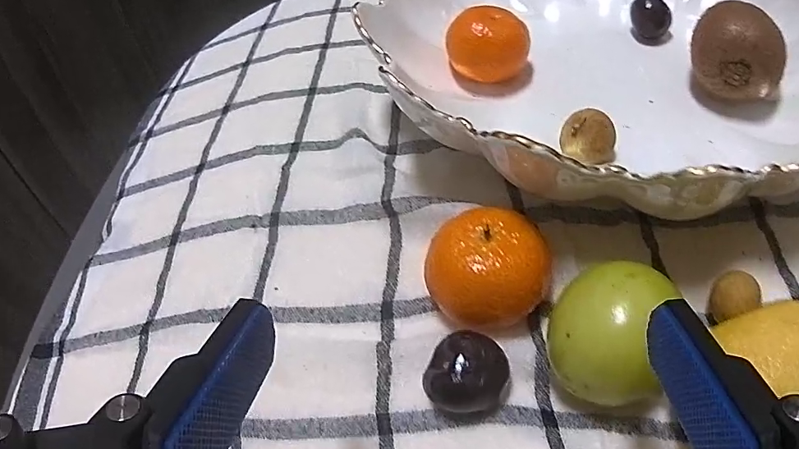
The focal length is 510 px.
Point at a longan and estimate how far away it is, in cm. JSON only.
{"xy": [590, 134], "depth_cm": 22.5}
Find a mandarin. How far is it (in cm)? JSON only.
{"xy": [487, 44], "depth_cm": 26.3}
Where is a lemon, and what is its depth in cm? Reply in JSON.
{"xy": [789, 350], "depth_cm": 11.7}
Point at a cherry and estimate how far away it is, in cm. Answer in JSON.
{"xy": [649, 15], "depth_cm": 29.0}
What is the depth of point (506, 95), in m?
0.280
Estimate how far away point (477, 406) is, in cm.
15.8
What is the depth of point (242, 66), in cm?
34.9
